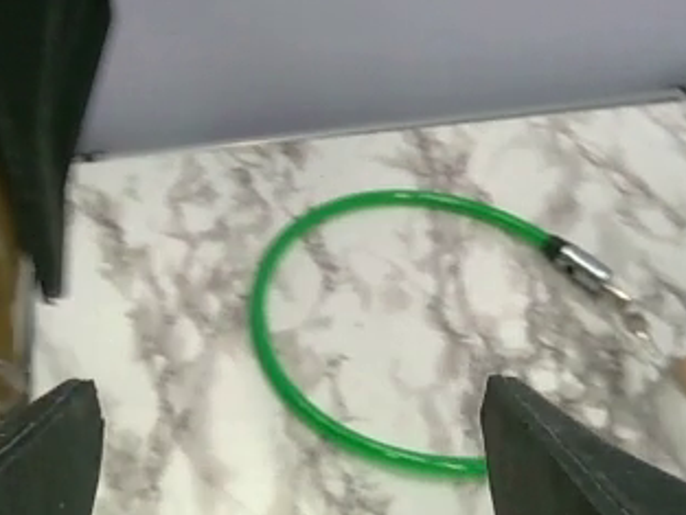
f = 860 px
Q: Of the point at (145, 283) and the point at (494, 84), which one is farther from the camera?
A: point at (494, 84)
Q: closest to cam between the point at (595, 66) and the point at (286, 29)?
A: point at (286, 29)
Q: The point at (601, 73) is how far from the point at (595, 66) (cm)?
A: 1.3
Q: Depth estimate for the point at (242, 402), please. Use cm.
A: 59.6
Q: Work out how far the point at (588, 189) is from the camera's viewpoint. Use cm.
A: 76.8
